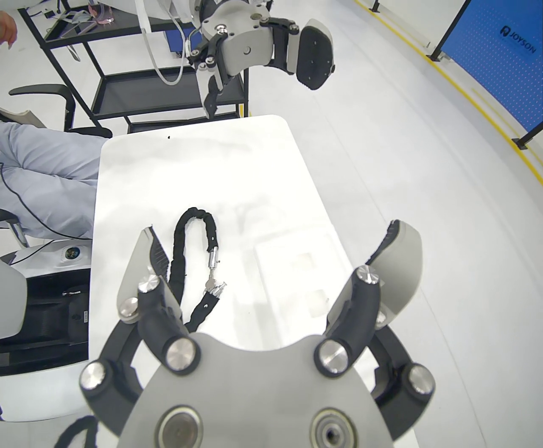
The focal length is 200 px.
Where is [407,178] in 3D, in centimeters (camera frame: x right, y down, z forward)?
(100.3, -25.0, 139.2)

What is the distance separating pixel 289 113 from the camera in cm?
161.5

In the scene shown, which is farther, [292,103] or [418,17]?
[418,17]

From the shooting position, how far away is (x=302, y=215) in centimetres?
55.0

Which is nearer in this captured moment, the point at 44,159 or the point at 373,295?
the point at 373,295

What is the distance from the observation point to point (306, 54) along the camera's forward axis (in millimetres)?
194

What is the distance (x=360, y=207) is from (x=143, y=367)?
1273mm

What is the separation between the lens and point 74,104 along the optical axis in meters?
0.748

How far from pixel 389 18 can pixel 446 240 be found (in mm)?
3152

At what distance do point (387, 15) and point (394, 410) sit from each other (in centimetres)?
405.2

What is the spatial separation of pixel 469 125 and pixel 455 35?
3.300ft

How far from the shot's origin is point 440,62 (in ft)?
6.925

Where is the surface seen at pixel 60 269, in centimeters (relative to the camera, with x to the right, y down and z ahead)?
(-70.4, 19.1, 65.8)

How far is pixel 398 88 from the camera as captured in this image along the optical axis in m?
1.871

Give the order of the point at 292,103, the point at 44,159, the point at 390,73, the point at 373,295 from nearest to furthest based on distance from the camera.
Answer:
1. the point at 373,295
2. the point at 44,159
3. the point at 292,103
4. the point at 390,73

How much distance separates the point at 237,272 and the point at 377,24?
12.230 ft

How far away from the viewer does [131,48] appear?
193.3 centimetres

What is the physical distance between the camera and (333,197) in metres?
1.291

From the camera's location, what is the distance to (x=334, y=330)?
0.223 feet

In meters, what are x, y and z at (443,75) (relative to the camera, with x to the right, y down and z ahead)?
(1.982, -1.529, 2.045)

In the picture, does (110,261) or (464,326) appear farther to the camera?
(464,326)

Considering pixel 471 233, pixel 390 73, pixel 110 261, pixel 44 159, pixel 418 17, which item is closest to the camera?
pixel 110 261

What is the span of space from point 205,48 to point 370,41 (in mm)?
3071
